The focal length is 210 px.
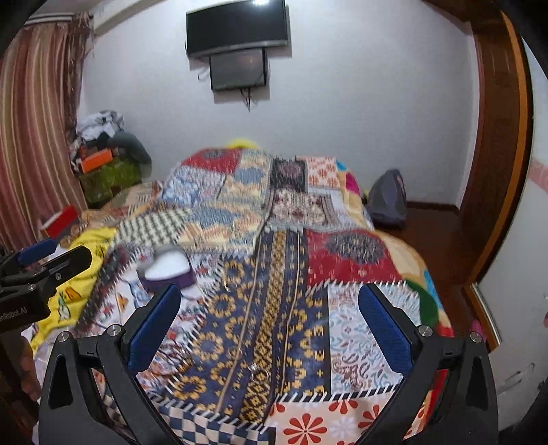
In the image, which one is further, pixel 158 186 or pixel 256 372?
pixel 158 186

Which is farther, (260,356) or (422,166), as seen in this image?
(422,166)

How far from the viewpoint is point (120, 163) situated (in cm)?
138.0

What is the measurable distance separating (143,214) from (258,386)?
0.627 metres

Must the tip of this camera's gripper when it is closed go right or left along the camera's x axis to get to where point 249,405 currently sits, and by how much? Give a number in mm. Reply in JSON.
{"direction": "left", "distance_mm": 20}

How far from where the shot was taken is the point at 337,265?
30.0 cm

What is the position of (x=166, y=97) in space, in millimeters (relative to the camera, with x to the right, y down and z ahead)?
(-801, -1023, 1317)

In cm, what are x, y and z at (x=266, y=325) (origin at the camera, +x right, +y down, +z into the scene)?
(-0.1, 13.5, 26.5)

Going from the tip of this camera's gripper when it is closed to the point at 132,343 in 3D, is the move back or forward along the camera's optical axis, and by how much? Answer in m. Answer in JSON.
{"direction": "back", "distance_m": 0.072}

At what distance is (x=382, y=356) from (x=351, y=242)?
21.2 centimetres

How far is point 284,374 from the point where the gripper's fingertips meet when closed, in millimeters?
134

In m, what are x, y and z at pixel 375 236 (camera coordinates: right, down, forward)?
(0.219, 0.020, 0.389)

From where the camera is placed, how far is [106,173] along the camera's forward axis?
4.108 ft

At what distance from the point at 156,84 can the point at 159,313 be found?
186.4 cm

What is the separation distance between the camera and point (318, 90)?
1.223 m

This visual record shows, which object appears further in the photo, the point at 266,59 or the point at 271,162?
the point at 266,59

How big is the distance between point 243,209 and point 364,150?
4.267ft

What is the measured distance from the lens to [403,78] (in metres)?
1.032

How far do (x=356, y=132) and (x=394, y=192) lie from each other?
0.518 metres

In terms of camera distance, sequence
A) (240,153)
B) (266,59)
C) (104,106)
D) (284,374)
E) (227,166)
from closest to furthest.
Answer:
1. (284,374)
2. (227,166)
3. (240,153)
4. (266,59)
5. (104,106)

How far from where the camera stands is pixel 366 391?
0.149 metres

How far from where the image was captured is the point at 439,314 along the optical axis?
0.207 meters

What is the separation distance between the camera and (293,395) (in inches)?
6.23

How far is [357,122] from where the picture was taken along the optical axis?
130.4cm

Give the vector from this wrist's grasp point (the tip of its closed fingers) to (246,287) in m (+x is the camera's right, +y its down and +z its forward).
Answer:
(-0.035, 0.063, 0.202)

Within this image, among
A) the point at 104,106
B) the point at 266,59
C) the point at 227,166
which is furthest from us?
the point at 104,106

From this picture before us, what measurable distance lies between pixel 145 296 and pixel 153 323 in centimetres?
28.0
